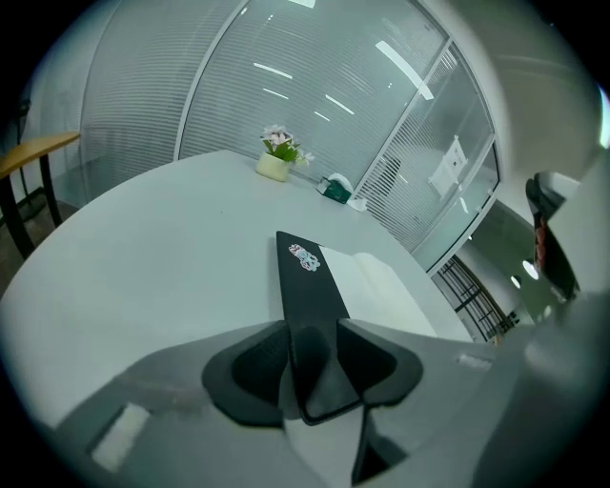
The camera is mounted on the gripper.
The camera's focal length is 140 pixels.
Find the depth of the spot at x=321, y=225. I need it in cm. 34.7 cm
Find the depth of the spot at x=436, y=240. I need it in cm. 137.7 cm
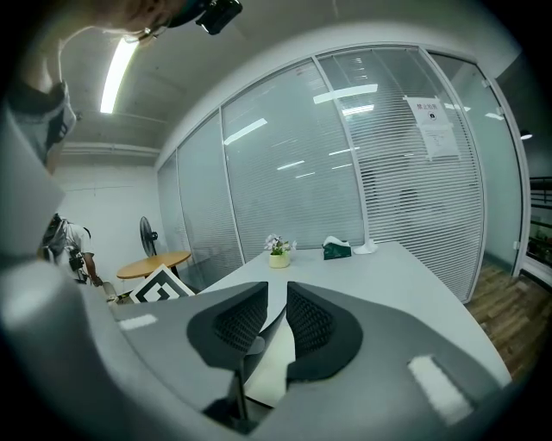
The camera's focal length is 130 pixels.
Find the depth of the spot at x=285, y=330. I need it in cm. 27.4 cm
Find the depth of the spot at x=230, y=209. I need it in cm. 121.2 cm
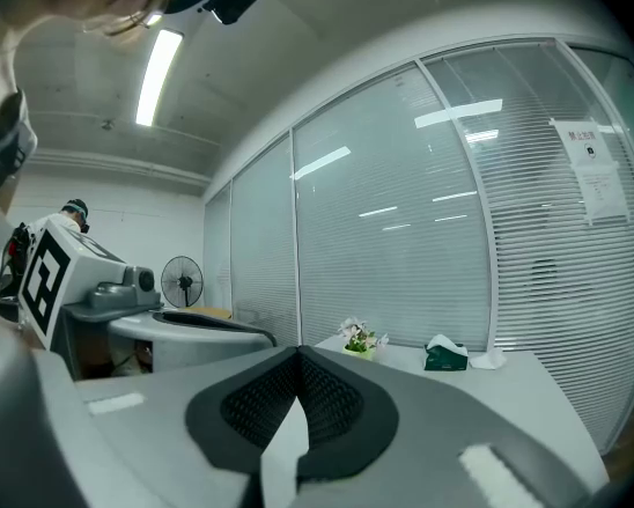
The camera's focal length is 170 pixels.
Find the depth of the spot at x=192, y=248. I need it in cm. 244.5 cm
Find the depth of the spot at x=208, y=244. I need it in cm. 232.8 cm
